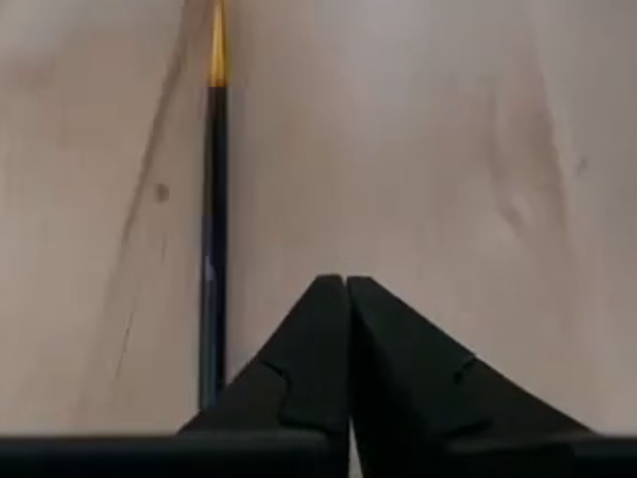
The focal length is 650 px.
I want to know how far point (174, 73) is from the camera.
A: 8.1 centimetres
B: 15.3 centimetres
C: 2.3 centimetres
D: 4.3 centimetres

B

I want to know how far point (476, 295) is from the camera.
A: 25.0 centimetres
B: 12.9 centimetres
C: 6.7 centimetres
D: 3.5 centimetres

B

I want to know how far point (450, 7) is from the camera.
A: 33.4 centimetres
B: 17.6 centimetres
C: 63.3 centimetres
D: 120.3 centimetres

B

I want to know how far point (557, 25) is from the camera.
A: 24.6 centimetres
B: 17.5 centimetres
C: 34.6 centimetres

B

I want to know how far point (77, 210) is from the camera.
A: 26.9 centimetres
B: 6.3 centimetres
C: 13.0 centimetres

C

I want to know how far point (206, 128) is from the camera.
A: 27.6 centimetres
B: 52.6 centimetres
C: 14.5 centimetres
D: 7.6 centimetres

C

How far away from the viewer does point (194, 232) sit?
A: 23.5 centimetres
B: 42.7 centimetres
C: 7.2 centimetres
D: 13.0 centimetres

D

